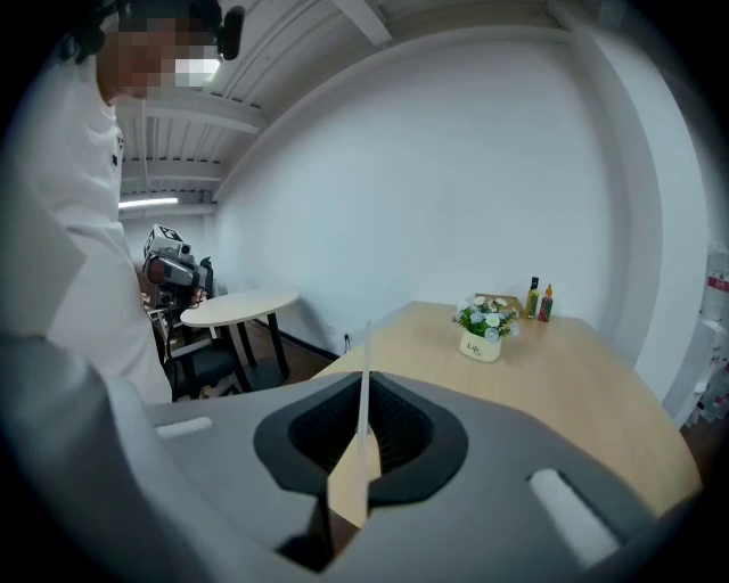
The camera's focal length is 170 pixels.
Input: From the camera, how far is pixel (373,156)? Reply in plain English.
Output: 101 cm, roughly.
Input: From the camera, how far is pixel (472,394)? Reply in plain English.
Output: 33 cm, roughly.
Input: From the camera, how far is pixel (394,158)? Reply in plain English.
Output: 93 cm, roughly.
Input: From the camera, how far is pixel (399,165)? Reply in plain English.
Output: 93 cm, roughly.
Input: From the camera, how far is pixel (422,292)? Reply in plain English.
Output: 105 cm, roughly.
